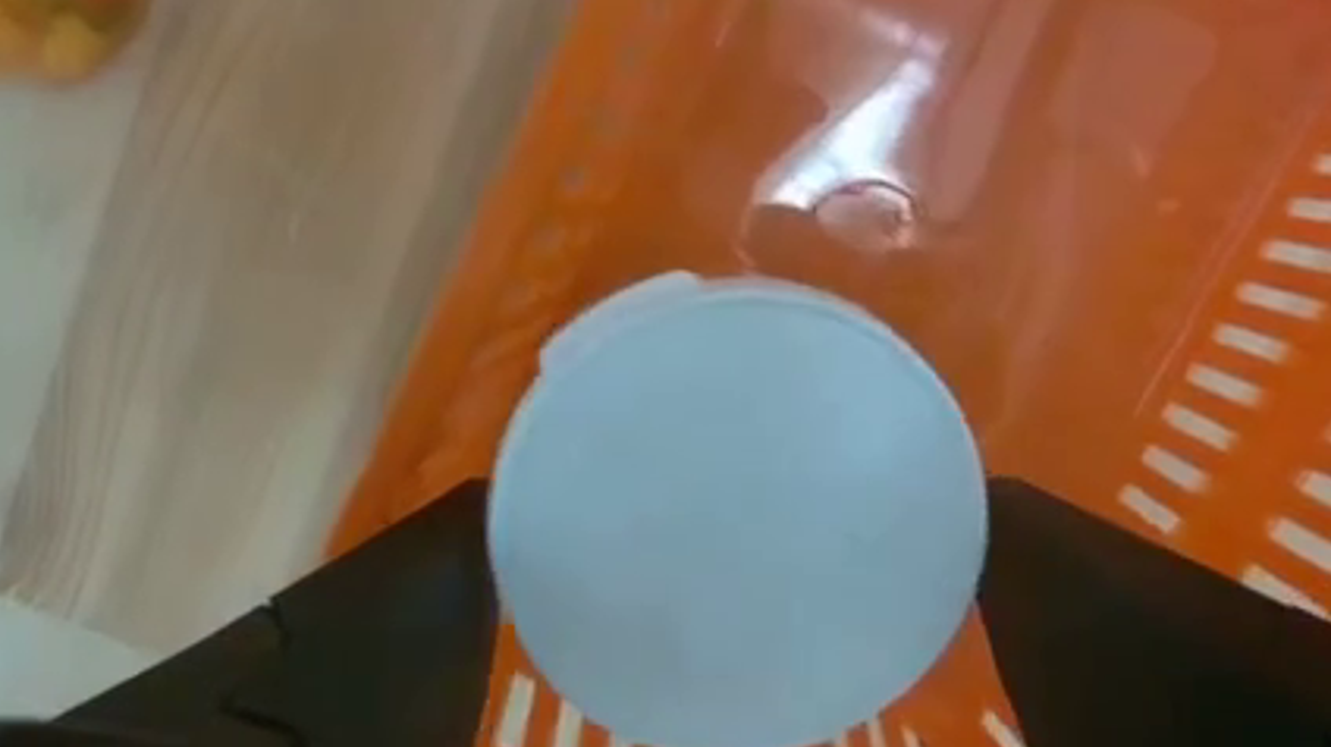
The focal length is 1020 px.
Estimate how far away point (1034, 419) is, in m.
0.16
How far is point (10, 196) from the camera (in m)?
0.15
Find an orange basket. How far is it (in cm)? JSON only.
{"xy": [1119, 64], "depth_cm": 15.1}
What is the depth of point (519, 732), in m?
0.12
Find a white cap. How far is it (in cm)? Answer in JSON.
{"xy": [742, 510], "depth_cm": 9.3}
